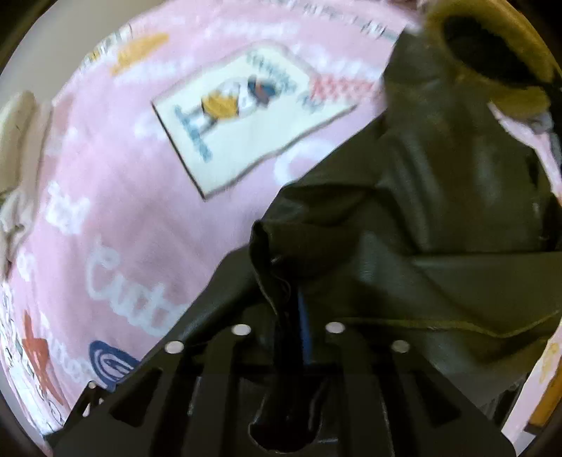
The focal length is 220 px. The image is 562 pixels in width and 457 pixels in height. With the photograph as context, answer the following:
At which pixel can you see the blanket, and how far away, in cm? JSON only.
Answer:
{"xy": [140, 175], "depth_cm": 18.8}

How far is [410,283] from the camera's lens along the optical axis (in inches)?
5.67

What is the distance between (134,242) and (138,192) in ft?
0.173

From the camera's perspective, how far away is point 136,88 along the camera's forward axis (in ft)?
0.686

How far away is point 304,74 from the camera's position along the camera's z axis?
0.206 meters

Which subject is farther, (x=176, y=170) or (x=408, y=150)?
(x=176, y=170)

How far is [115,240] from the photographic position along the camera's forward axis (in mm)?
176

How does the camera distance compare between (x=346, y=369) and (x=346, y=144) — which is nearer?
(x=346, y=369)

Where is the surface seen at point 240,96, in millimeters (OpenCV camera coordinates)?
(-46, -151, 202)

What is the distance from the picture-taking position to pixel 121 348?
0.158m

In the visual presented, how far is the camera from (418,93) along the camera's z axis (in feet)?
0.563

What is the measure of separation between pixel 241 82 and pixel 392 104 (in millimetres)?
173

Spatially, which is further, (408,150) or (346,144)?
(346,144)

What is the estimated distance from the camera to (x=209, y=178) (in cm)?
18.5

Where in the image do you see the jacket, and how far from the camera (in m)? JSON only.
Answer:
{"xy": [439, 228], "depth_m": 0.147}

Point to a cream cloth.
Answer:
(17, 158)

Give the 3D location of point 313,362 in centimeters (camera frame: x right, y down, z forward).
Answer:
(1.0, 4.3, 6.1)

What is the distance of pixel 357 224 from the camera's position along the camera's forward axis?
15.9 cm

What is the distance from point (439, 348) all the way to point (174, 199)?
26.9cm

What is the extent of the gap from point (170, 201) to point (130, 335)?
5.71 inches
